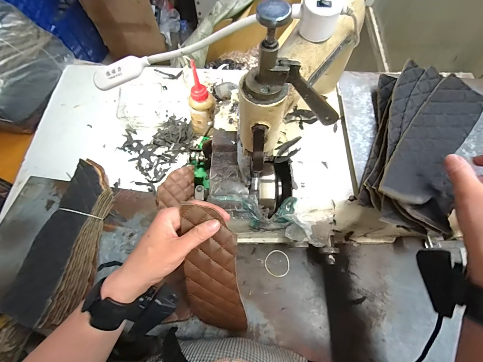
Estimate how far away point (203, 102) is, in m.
0.473
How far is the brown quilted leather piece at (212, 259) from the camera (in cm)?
32.5
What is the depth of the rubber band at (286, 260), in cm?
45.4
